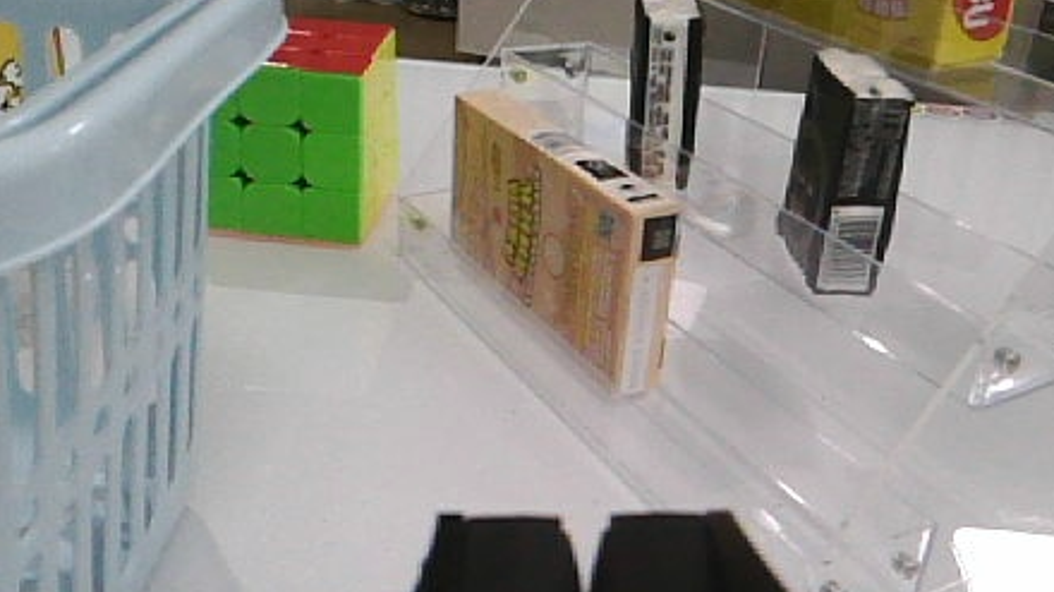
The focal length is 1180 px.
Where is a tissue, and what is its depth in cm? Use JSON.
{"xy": [849, 173], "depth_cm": 39.7}
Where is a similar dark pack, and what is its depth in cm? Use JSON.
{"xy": [667, 73], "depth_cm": 47.6}
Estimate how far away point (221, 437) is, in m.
0.445
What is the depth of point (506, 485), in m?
0.432
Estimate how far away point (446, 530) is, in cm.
10.7
